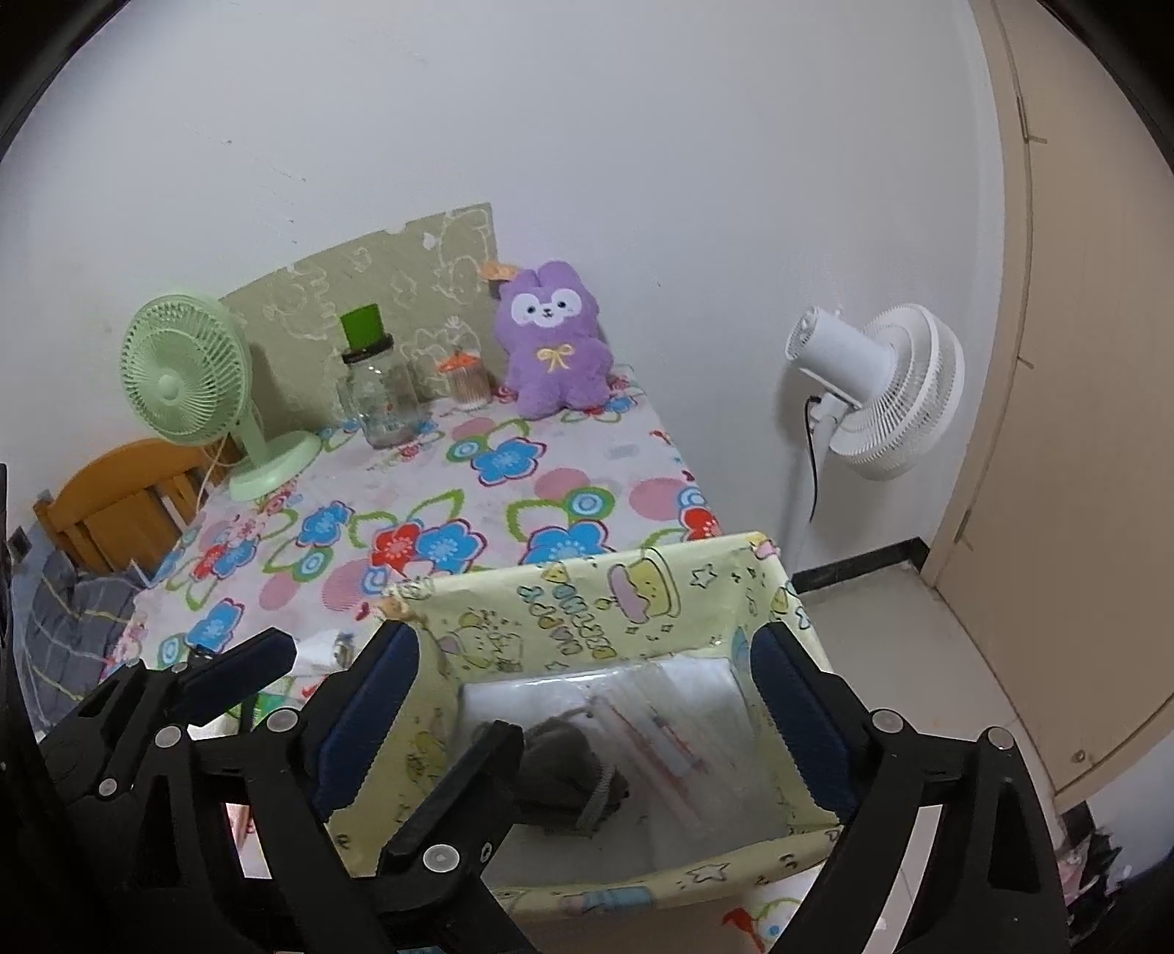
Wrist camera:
in this photo, which way does the purple plush have to slide to end up at the green desk fan at pixel (210, 369): right or left?
Left
In the picture, is the white fan at pixel (894, 376) further left or further right than the purple plush?
Right
left or right: which way does the yellow cartoon-print fabric bin at pixel (703, 597) go to reach the green desk fan at pixel (210, 369)?
Left
Is the purple plush slimmer than 0.21 m?
Yes
Up or down in the image: which way must the yellow cartoon-print fabric bin at pixel (703, 597) move to reach the green desk fan at pixel (210, 369)?
Up
